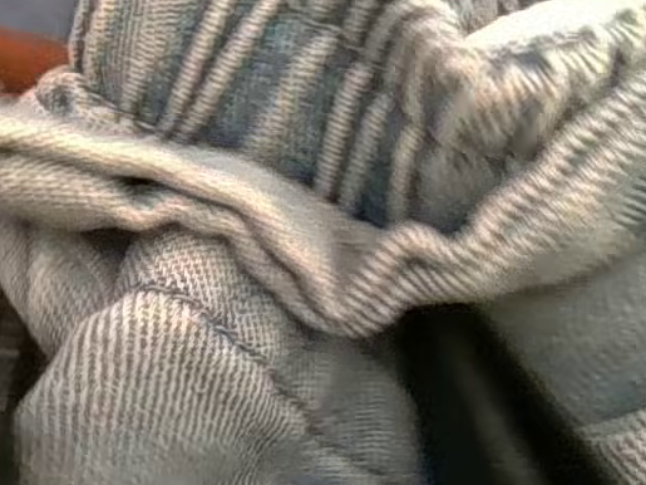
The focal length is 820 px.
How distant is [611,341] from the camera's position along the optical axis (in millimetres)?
108

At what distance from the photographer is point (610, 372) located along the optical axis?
0.355 feet

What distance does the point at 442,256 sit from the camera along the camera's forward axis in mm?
104

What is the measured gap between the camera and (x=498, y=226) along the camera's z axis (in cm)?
10.4

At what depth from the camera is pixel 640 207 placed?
10.4 cm

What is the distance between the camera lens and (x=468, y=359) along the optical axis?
0.344 ft

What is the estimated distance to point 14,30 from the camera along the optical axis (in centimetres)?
14.4

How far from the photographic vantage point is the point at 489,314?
11.2 cm

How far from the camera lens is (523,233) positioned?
0.342ft
